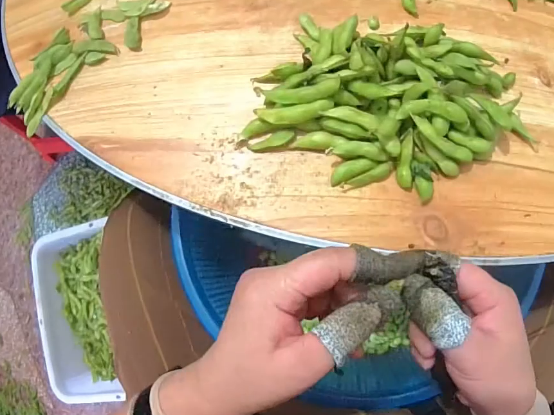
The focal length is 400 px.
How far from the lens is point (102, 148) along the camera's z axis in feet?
1.002

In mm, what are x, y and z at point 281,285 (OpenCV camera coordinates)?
(2, 40, 202)

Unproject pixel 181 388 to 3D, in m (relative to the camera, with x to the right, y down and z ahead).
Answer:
(-0.059, 0.104, 0.212)

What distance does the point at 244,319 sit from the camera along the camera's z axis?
20.3cm

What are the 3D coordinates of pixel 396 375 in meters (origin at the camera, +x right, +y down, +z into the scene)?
(0.126, 0.179, 0.383)

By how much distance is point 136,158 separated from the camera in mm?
299

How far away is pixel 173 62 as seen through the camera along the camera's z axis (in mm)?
313

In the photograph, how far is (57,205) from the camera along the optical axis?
1.145 meters

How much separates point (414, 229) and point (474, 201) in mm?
51

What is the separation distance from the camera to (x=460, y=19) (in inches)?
11.49

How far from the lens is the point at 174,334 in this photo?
1.286ft

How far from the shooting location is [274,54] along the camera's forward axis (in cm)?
30.4

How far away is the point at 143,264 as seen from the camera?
0.408m
